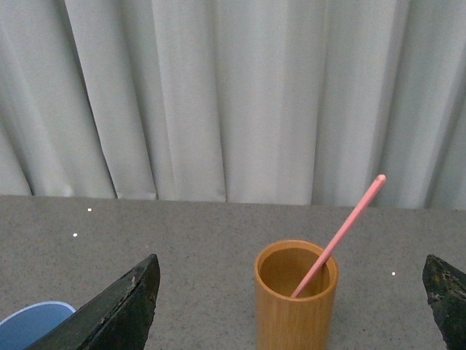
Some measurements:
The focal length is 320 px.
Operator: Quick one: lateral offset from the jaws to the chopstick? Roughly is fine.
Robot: That's 7 cm right.
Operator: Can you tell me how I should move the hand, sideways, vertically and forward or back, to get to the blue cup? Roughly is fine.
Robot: Head 21 cm left, 18 cm down and 11 cm forward.
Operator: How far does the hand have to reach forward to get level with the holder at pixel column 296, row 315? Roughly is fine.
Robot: 11 cm ahead.
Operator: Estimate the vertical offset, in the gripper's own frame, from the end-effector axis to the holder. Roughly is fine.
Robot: Shift 17 cm down to line up.
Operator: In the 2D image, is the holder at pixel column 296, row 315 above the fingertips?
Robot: No.
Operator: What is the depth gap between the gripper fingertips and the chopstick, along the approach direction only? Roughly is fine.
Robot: 17 cm or so.
